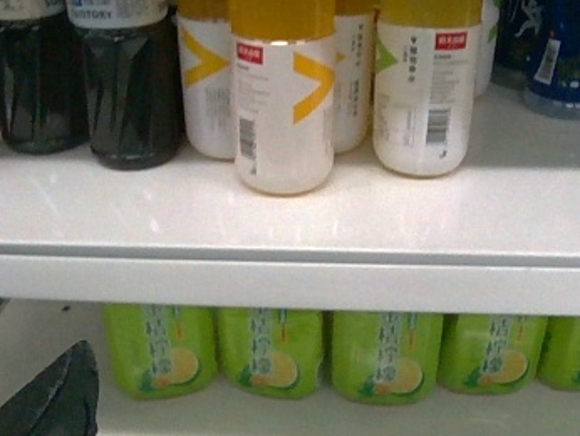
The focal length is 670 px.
How far is the spot at pixel (x=195, y=108) from where the picture was taken? Tell me briefly.
Answer:
It's 45.6 cm away.
From where this photo was taken, how far away is the spot at pixel (x=186, y=186)? Tell me briefly.
Answer:
It's 44.6 cm away.
Can you tell if the spot at pixel (x=500, y=186) is more than 30 cm away from the camera? Write 1 for yes and 0 for no.
Answer:
1
camera to the spot at pixel (x=344, y=396) distance pls
Tell me briefly.
Answer:
The camera is 60.9 cm from the spot at pixel (x=344, y=396).
What's the 3D distance the spot at pixel (x=195, y=108) to the spot at pixel (x=141, y=180)? Tell me briefly.
Answer:
Around 6.1 cm.
